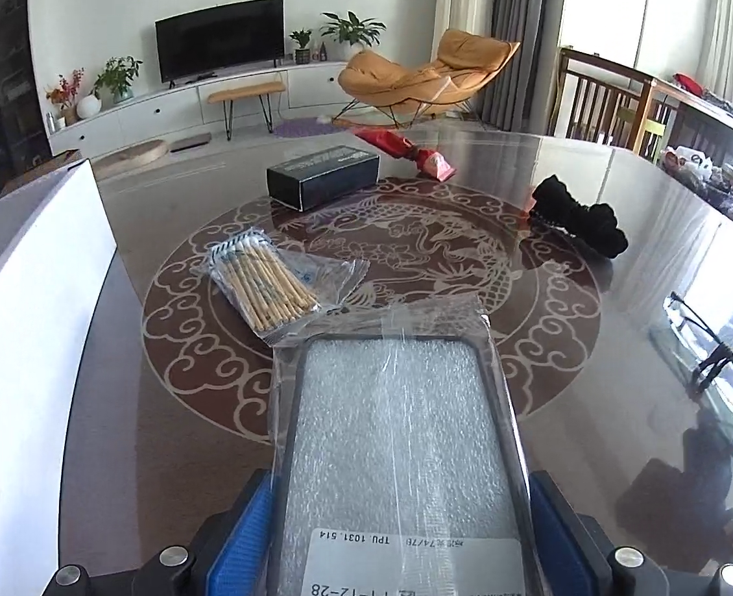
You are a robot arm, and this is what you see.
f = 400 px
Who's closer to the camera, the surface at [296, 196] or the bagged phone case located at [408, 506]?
That's the bagged phone case located at [408, 506].
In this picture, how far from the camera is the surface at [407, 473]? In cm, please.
Roughly 10.1 cm.
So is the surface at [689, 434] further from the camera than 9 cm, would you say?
Yep
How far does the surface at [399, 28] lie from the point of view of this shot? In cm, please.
253.8 cm.
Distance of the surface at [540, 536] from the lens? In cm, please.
The camera is 7.9 cm from the surface at [540, 536].
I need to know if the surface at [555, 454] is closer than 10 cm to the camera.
Nope
